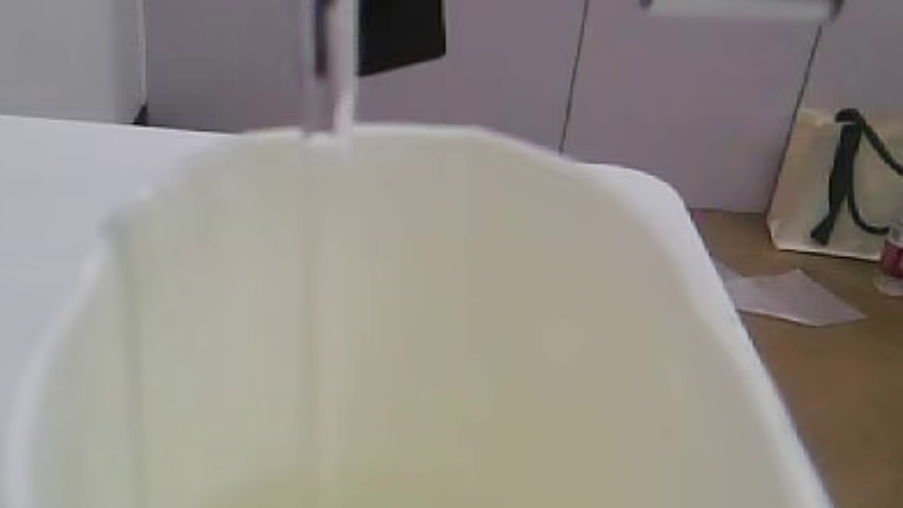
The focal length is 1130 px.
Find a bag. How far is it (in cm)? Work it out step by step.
Pixel: (848, 176)
Opposite edges: (874, 259), (893, 120)
Apparent size = √((893 - 874)² + (259 - 120)²) = 140 px
Real size ≈ 24.8 cm
Depth = focal length · real size / apparent size = 1130 · 24.8 / 140 = 200.2 cm
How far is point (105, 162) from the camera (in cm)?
45.9
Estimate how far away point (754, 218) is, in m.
2.12
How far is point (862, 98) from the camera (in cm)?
204.1
